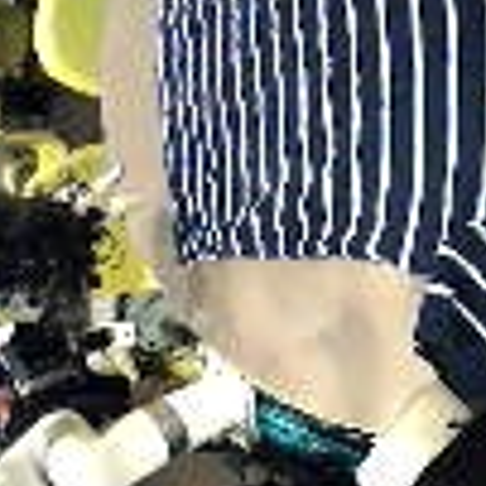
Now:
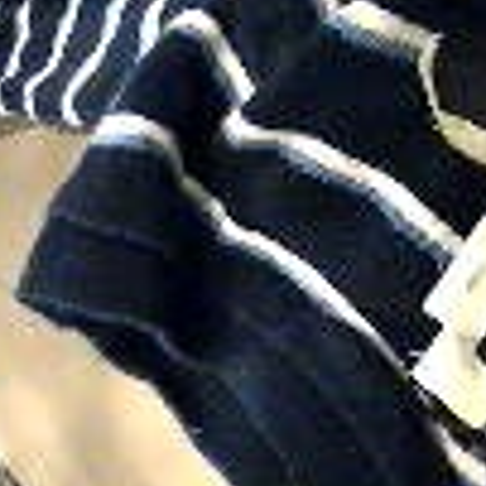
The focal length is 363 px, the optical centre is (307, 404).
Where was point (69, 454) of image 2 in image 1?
[345, 360]
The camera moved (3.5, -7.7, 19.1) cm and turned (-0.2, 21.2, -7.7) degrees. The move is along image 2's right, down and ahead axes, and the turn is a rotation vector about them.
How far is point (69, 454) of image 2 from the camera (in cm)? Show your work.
In image 1: (345, 360)
Lens distortion: too large to triangulate
Estimated depth ≈ 17.2 cm
